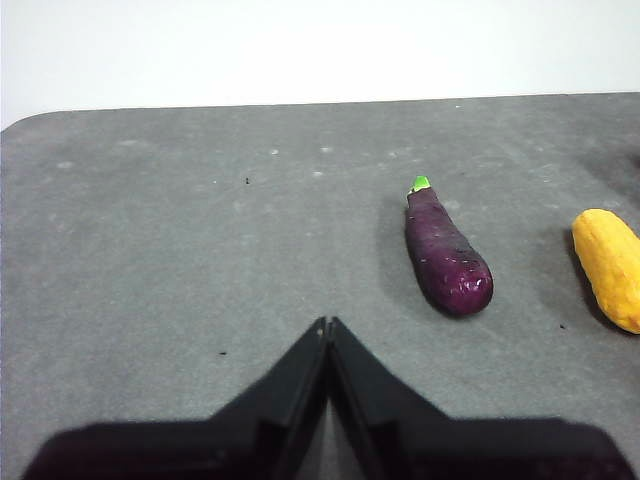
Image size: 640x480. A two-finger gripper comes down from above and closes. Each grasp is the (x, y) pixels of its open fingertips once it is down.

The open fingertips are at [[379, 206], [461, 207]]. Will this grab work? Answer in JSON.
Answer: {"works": false, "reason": "off_balance"}

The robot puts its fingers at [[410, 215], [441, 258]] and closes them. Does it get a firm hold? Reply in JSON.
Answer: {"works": false, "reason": "too_narrow"}

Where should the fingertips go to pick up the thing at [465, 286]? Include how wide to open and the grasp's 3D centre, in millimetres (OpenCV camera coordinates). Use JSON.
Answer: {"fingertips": [[380, 247], [481, 249]], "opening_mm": 78, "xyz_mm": [82, 7, 359]}

